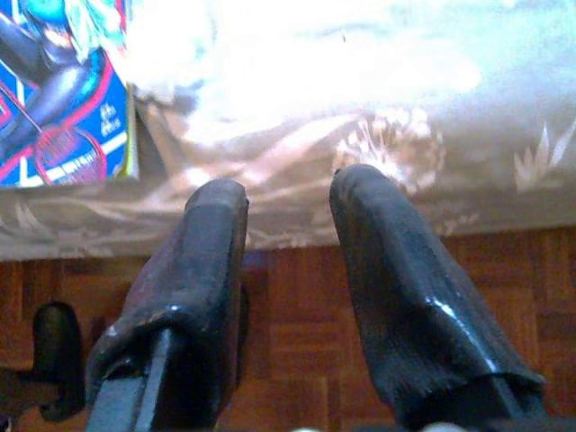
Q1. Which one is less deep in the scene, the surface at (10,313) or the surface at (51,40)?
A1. The surface at (51,40) is the nearer one.

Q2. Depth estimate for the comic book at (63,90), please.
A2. 23.9 centimeters or so.

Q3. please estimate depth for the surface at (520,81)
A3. That's 26.4 centimeters.

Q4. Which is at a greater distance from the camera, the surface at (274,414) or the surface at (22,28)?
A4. The more distant is the surface at (274,414).

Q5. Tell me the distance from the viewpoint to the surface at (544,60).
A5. Its depth is about 26.1 centimeters.

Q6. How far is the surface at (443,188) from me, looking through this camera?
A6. Depth: 31.0 centimeters.

